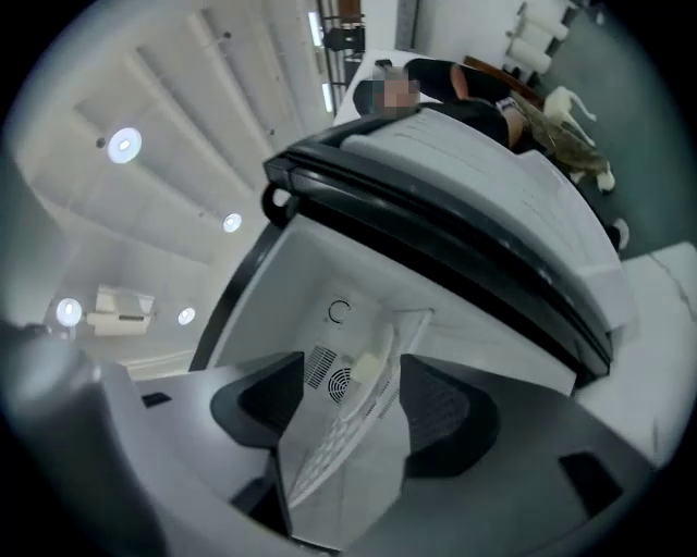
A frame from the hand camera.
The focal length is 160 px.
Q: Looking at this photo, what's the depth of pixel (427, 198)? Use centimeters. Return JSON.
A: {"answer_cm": 8.7}
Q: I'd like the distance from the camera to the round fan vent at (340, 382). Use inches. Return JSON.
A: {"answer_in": 11.4}
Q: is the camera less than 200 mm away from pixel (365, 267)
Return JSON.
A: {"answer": true}
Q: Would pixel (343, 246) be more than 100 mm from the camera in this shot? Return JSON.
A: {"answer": true}
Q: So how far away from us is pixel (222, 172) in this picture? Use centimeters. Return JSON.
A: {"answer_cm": 334.6}
